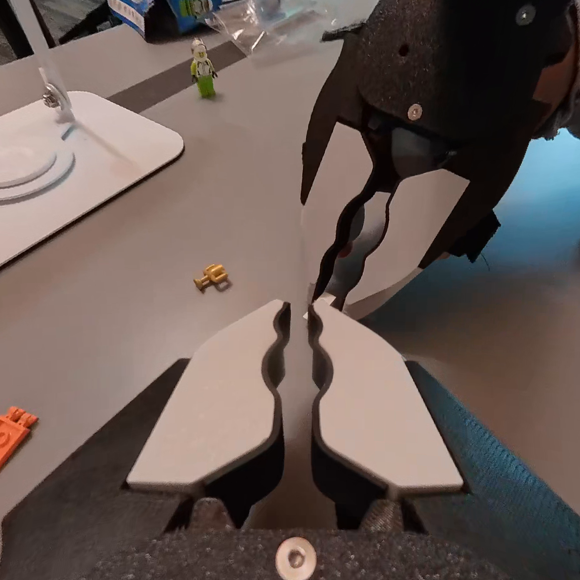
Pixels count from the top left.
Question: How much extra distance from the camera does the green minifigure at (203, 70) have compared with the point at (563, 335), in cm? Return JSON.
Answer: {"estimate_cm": 16.6}

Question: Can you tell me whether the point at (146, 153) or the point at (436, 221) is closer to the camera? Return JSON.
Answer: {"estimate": "point at (436, 221)"}

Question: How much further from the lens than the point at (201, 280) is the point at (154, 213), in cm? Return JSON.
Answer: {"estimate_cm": 4.8}

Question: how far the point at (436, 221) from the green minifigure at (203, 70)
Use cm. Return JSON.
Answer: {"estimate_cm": 30.9}

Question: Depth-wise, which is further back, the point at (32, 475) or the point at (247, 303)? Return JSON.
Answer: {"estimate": "point at (247, 303)"}

